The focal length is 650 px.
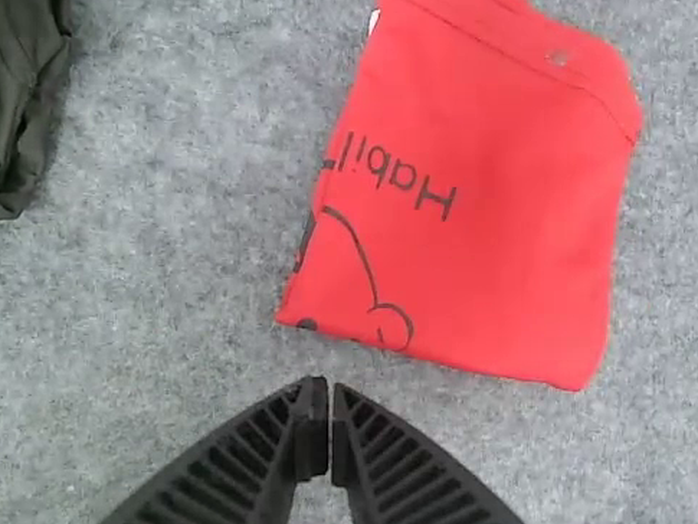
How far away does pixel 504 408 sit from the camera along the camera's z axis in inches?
12.63

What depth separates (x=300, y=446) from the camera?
12.4 centimetres

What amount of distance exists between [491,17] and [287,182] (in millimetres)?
116

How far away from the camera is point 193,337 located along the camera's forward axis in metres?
0.286

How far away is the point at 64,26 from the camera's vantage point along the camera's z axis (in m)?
0.273

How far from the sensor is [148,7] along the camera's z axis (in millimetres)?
288

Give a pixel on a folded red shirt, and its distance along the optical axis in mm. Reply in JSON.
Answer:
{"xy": [475, 177], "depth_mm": 298}

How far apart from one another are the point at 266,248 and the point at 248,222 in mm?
14

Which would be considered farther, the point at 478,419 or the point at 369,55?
the point at 478,419

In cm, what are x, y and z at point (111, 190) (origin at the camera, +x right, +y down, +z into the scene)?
(-10.0, -3.0, 28.1)

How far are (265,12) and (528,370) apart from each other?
0.666 ft

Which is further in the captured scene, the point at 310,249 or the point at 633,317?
the point at 633,317

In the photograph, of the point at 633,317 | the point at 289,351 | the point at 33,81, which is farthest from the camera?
the point at 633,317

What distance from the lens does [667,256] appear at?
345 millimetres

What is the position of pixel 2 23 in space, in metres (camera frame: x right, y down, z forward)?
(-0.130, -0.089, 0.254)

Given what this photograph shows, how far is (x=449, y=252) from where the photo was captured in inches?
11.63

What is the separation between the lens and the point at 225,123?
293 millimetres

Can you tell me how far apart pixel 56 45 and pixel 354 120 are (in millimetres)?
122
